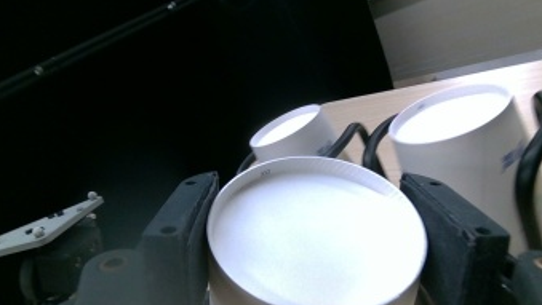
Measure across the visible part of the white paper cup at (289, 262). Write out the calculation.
Physical size ≈ 4.6 cm
Opposite edges: (211, 262), (422, 262)
Size in the image = 422 - 211 = 211 px
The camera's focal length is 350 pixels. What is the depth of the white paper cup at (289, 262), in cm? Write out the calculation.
Depth = focal length · physical size / size in the image = 350 · 4.6 / 211 = 7.6 cm
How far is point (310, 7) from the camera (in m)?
1.282
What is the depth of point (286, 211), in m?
0.088
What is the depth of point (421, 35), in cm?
155.1
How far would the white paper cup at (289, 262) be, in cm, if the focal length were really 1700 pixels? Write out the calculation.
Depth = focal length · physical size / size in the image = 1700 · 4.6 / 211 = 37.1 cm
